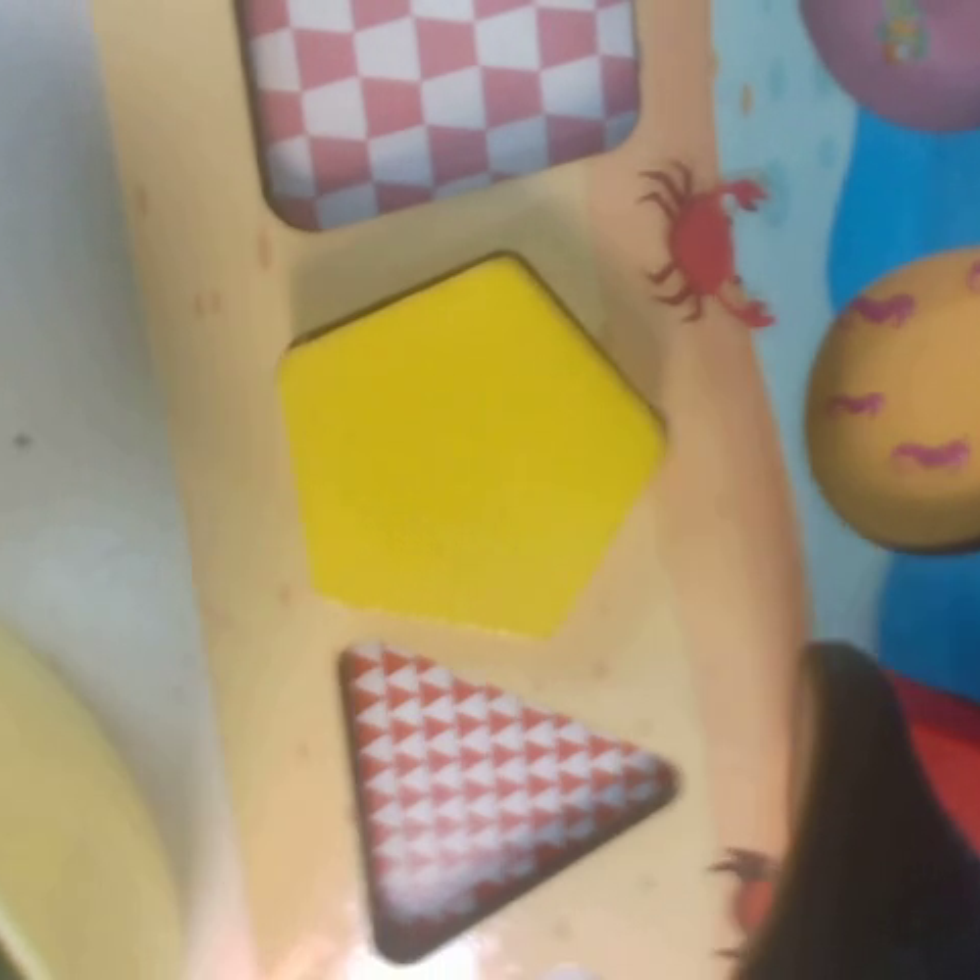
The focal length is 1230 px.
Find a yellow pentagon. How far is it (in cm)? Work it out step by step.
Position in the image: (474, 450)
Edge pixels: (395, 303), (546, 634)
Apparent size = √((546 − 395)² + (634 − 303)²) = 364 px
Real size ≈ 3.4 cm
Depth = focal length × real size / apparent size = 1230 × 3.4 / 364 = 11.5 cm
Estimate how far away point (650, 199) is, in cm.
11.4
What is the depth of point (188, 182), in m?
0.114
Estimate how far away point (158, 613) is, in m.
0.127
